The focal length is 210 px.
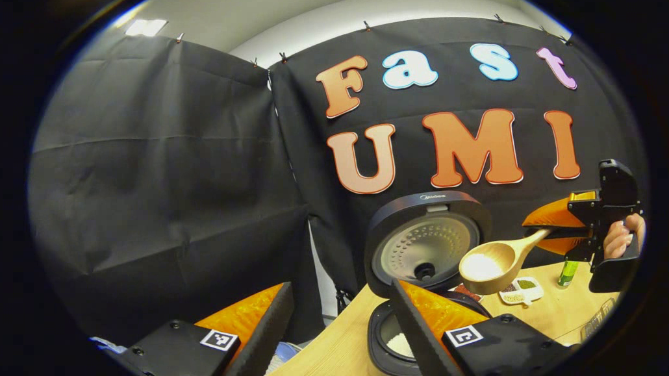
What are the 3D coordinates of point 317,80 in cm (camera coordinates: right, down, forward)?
(-9.1, -64.7, 96.5)

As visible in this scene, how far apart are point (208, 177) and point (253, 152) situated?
0.286 metres

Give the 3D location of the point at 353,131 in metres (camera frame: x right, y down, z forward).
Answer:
(0.082, -0.285, 0.888)

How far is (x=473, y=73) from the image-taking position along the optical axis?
1.820ft

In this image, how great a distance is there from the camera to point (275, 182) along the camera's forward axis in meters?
0.971

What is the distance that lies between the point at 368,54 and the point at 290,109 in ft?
1.773

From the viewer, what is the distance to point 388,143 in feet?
2.617

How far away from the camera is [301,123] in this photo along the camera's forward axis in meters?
1.048

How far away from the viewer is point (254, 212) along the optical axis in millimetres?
812

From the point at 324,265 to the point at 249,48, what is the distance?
1906 mm

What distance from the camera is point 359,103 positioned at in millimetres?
856

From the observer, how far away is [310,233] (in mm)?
1132

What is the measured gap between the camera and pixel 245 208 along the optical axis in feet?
2.539

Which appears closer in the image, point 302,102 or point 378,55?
point 378,55

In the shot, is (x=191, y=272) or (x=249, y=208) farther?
(x=249, y=208)

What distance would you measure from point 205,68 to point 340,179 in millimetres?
912

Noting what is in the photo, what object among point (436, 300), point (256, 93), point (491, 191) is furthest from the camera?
point (256, 93)

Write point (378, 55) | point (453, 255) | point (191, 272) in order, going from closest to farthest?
point (453, 255) < point (191, 272) < point (378, 55)

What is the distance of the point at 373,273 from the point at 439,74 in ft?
2.734

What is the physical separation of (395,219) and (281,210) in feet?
2.468

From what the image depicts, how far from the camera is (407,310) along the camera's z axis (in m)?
0.098

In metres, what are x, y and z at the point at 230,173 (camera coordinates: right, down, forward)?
(-0.410, -0.068, 0.749)

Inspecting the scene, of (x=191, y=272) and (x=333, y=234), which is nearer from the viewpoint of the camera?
(x=191, y=272)
